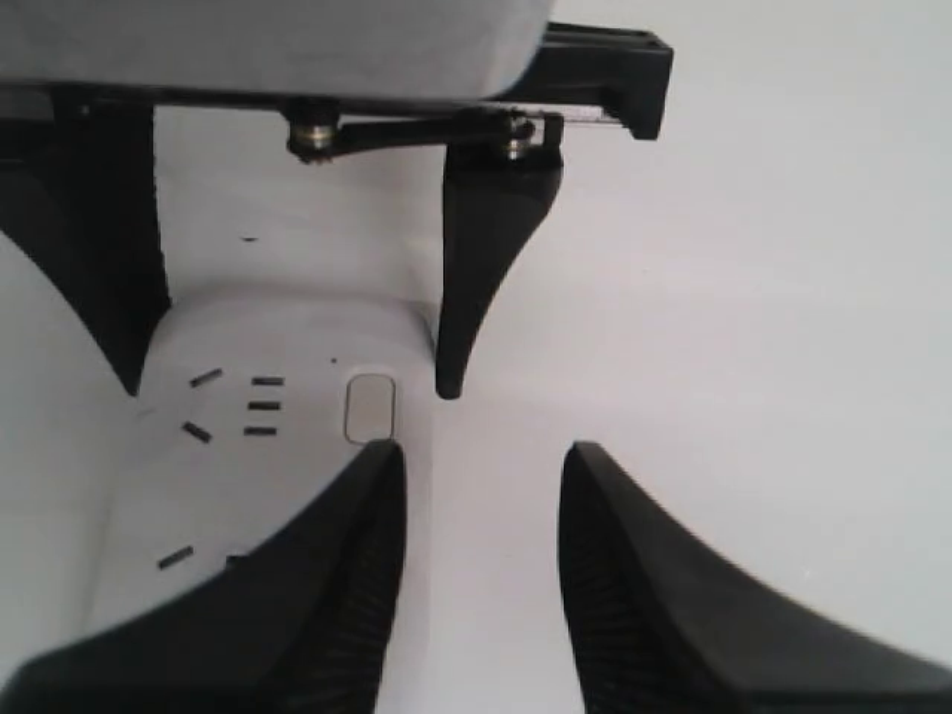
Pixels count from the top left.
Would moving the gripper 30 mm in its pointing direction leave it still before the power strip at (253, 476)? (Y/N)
Y
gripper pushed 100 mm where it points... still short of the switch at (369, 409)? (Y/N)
N
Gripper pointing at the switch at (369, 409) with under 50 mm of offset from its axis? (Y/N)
Y
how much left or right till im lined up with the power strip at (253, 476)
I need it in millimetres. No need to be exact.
Left by 52 mm
